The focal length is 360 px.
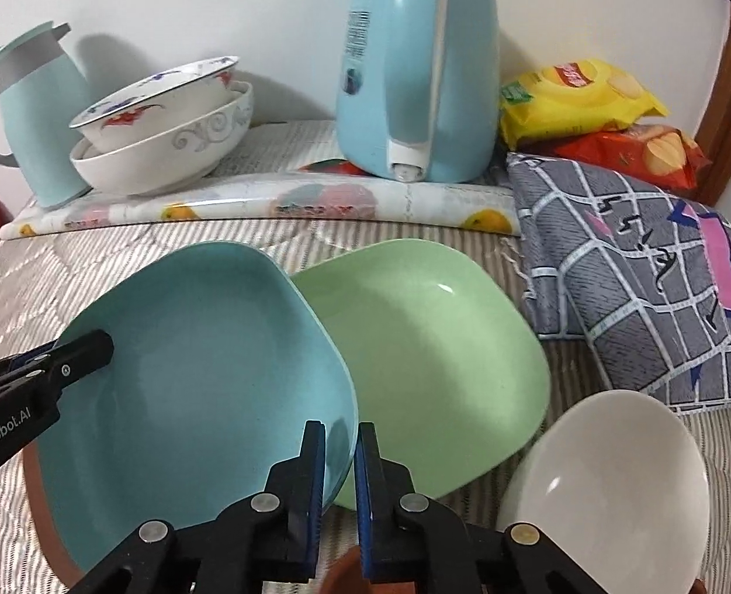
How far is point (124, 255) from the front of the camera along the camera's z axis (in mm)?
262

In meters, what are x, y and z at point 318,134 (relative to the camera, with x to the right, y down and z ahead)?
(-0.049, -0.181, 0.367)

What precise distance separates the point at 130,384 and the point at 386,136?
23.8 cm

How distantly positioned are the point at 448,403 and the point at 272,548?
14.5cm

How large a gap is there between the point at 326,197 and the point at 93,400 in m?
0.20

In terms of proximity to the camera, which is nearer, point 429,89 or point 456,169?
point 429,89

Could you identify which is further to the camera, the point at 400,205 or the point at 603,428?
the point at 400,205

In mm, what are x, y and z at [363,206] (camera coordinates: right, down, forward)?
(-1, -66, 256)

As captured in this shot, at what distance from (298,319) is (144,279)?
0.280 ft

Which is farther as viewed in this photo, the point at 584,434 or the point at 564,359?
the point at 564,359

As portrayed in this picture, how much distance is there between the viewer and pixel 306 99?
1.256 feet

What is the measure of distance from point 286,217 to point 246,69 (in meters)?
0.23

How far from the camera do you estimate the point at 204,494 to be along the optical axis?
0.13 meters

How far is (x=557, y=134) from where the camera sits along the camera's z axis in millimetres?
279

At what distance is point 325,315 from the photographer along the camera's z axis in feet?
0.71

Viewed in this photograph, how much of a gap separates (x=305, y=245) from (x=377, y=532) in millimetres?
218

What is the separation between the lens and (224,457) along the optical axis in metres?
0.14

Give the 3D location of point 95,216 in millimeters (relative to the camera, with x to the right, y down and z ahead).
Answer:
(-258, -88, 272)

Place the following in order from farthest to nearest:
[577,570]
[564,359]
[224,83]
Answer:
[224,83]
[564,359]
[577,570]

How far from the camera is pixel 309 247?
258 millimetres

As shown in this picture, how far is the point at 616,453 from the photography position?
140mm

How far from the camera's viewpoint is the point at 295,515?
0.07 metres

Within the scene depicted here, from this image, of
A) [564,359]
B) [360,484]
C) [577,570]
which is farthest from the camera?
[564,359]
